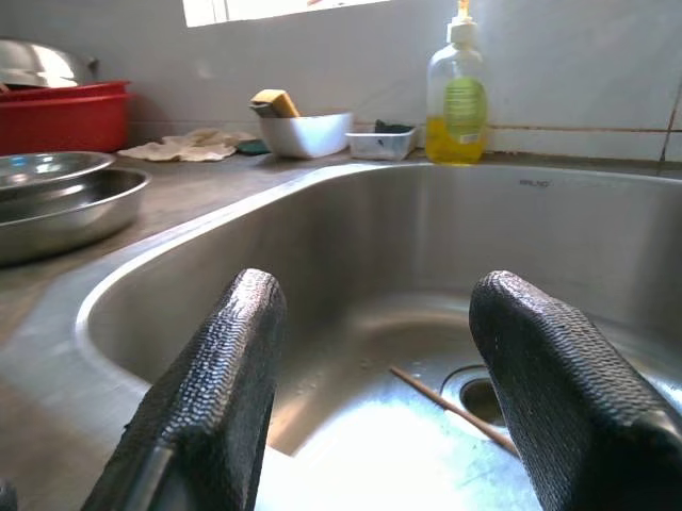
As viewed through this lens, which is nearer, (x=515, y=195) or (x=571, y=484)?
(x=571, y=484)

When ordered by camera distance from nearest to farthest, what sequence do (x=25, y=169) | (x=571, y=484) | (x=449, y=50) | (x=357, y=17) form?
(x=571, y=484), (x=25, y=169), (x=449, y=50), (x=357, y=17)

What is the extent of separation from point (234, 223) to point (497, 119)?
1.127 feet

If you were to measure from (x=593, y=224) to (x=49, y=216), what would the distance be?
0.473m

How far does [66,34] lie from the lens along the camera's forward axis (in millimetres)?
866

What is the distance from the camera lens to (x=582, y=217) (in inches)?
17.58

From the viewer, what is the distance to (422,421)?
40.6 cm

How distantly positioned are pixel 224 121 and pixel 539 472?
75.4cm

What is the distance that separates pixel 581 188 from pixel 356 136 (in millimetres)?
252

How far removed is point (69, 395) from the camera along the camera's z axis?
6.13 inches

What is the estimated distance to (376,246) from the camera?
0.507 meters

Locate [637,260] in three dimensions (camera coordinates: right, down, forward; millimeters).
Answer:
(289, 12, 421)

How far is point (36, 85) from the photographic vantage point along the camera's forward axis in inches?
24.82

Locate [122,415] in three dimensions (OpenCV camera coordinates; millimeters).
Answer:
(-74, 57, 146)

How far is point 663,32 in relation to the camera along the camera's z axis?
416mm

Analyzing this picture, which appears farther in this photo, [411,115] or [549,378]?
[411,115]

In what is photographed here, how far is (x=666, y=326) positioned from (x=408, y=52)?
16.15 inches

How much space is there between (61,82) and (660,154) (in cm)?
79.3

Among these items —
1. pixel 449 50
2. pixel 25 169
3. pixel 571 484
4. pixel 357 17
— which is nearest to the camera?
pixel 571 484

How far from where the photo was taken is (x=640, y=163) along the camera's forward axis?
1.472 ft

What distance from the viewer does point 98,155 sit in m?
0.373

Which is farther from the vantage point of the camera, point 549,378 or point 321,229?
point 321,229

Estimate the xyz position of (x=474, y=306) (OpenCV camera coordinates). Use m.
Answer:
(0.031, 0.013, 0.101)
